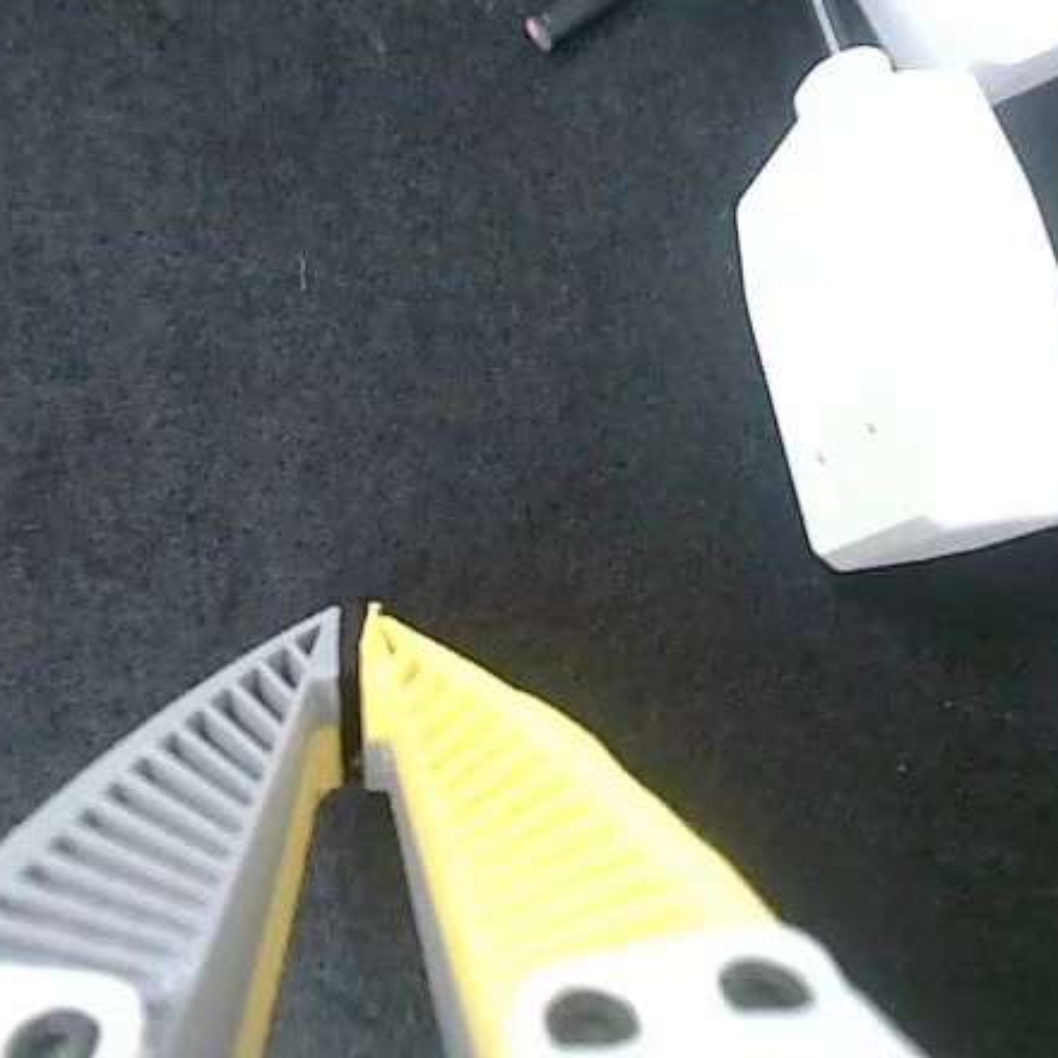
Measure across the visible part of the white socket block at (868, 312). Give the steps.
True size ≈ 3.3 cm
Edges: (758, 346), (1053, 257)
Size in pixels = sqrt((1053 - 758)^2 + (346 - 257)^2) = 308 px
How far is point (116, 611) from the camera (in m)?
0.134
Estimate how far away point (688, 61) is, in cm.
14.0
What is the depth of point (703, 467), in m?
0.135
